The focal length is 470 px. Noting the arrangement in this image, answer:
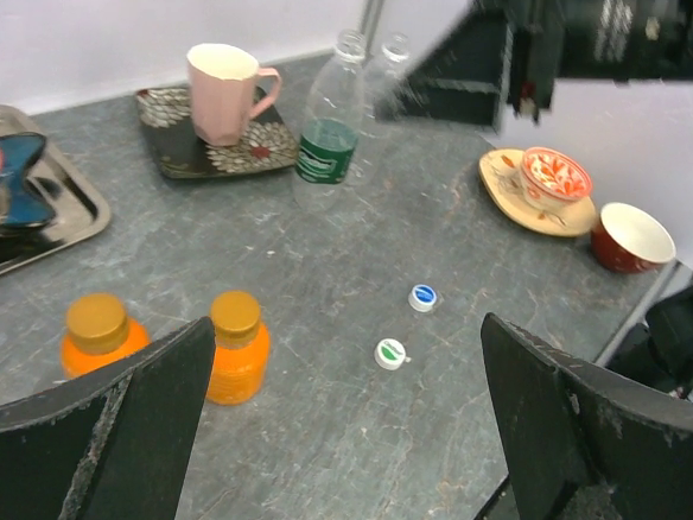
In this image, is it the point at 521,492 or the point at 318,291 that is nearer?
the point at 521,492

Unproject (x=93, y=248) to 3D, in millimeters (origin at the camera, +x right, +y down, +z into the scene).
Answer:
(-275, -12, 505)

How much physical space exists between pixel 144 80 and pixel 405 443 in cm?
64.8

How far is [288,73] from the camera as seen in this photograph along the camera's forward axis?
2.732 feet

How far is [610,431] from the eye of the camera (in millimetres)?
75

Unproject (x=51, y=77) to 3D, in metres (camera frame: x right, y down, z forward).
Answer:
(-0.396, -0.245, 0.628)

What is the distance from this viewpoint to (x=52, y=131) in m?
0.603

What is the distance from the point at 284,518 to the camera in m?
0.382

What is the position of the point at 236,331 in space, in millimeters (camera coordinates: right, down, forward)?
(-83, 55, 353)

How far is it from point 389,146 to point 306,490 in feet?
1.775

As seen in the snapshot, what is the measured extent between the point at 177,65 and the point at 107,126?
0.182 m

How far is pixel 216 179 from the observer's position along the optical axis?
0.617 meters

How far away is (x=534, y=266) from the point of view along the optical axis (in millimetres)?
660

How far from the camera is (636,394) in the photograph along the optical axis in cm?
8.5

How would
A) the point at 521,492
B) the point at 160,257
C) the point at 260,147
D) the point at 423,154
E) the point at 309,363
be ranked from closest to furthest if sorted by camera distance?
the point at 521,492 → the point at 309,363 → the point at 160,257 → the point at 260,147 → the point at 423,154

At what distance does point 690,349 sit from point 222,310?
0.450m

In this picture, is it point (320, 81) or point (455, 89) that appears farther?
point (320, 81)

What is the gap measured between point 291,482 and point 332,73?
39.9 cm

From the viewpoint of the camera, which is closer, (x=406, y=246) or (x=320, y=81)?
(x=320, y=81)

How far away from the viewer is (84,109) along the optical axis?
0.644 metres

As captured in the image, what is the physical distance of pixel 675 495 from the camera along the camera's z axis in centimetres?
6.0

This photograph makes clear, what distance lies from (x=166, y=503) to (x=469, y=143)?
2.667 ft

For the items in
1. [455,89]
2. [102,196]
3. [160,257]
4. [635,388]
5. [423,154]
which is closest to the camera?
[635,388]
